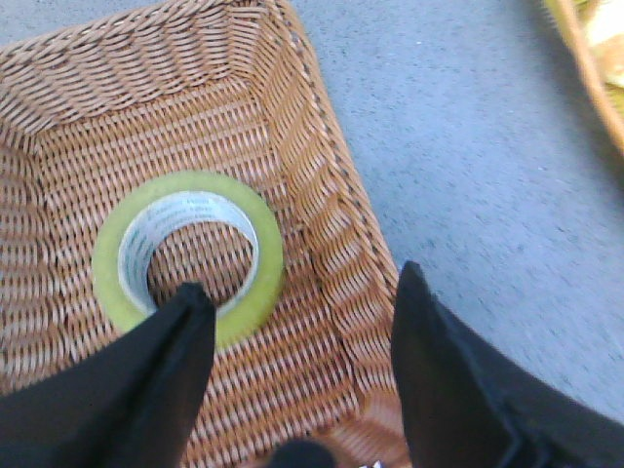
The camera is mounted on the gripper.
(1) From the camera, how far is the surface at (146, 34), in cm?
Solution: 33.1 centimeters
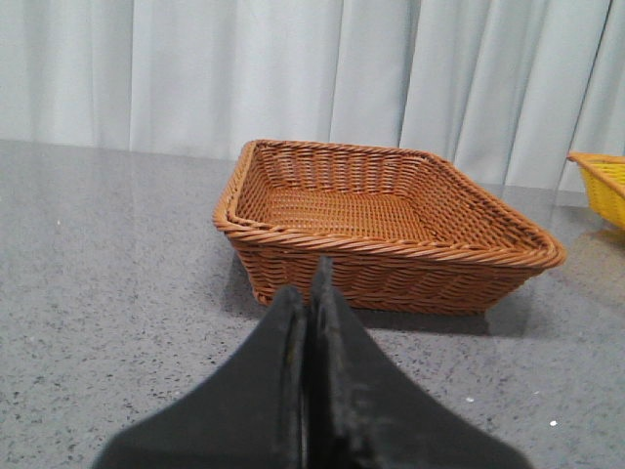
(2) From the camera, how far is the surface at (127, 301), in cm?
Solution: 33.2 centimeters
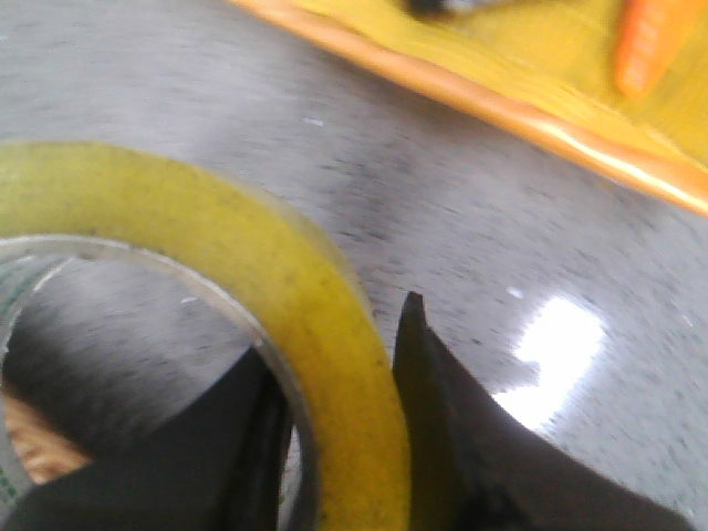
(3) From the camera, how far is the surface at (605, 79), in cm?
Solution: 22.3 centimeters
